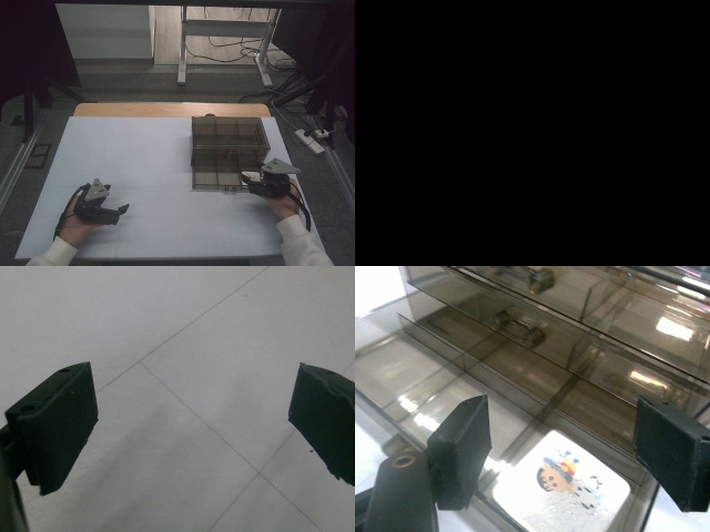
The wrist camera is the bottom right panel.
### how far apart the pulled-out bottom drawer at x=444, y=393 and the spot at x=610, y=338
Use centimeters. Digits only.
11.9

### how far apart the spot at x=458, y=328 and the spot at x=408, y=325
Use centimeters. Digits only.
5.2

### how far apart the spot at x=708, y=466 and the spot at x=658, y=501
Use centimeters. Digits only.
9.4

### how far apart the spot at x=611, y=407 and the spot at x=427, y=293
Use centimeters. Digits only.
16.0

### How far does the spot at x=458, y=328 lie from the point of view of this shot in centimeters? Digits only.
20.2

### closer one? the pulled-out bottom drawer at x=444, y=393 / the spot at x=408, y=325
pulled-out bottom drawer at x=444, y=393

